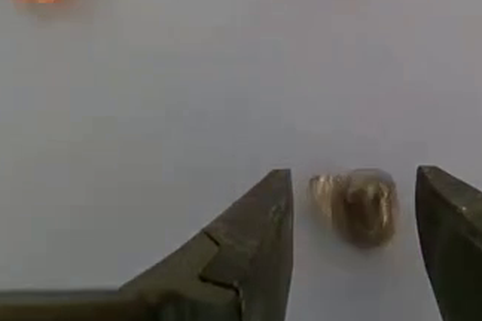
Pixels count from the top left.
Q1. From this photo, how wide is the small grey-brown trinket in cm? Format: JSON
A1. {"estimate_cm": 2.0}

